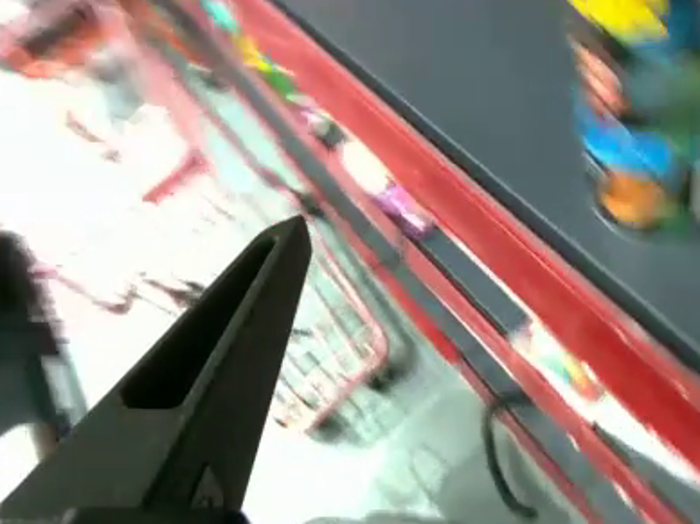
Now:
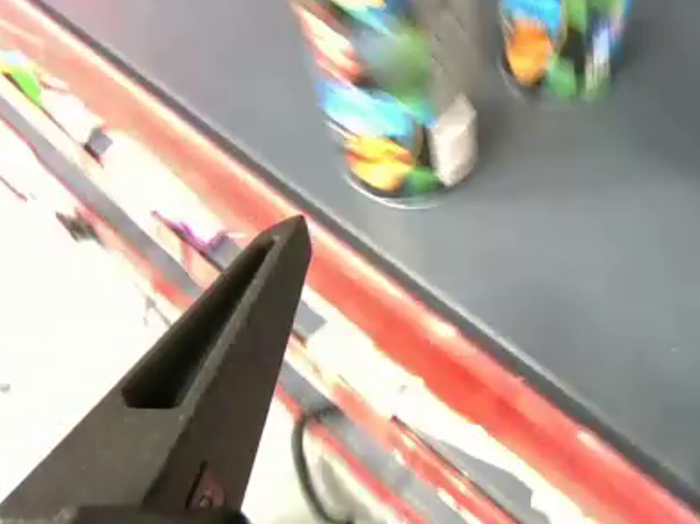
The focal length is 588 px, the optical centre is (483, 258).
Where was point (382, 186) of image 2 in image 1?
[631, 223]
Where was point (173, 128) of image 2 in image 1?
[411, 147]
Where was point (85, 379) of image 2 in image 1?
[312, 341]
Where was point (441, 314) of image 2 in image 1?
[692, 377]
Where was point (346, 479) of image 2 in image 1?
[533, 468]
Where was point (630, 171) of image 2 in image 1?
out of view
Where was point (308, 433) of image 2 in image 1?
[499, 417]
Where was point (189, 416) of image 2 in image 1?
on the gripper
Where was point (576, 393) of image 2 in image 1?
out of view
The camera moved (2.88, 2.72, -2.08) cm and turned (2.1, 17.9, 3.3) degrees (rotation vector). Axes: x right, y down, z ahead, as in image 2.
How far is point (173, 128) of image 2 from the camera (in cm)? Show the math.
Match in image 1: (411, 147)
Lens distortion: small
Without the rotation = (411, 147) rotated by (-2.1, -17.9, -3.3) degrees = (205, 170)
Parallax in y = 170 - 128 = 42 px
Pixels from centre = 170 - 258 = -88 px
Depth = (focal length * move down - pixels from centre * move ahead) / parallax = (588 * 2.72 - (-88) * (-2.08)) / 42 = (1599.36 - 183.04) / 42 = 1416.32 / 42 = 33.7 cm
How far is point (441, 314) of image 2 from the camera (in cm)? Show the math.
Match in image 1: (692, 377)
Lens distortion: small
Without the rotation = (692, 377) rotated by (-2.1, -17.9, -3.3) degrees = (508, 385)
Parallax in y = 385 - 314 = 71 px
Pixels from centre = 385 - 258 = 127 px
Depth = (focal length * move down - pixels from centre * move ahead) / parallax = (588 * 2.72 - 127 * (-2.08)) / 71 = (1599.36 - (-264.16)) / 71 = 1863.52 / 71 = 26.2 cm
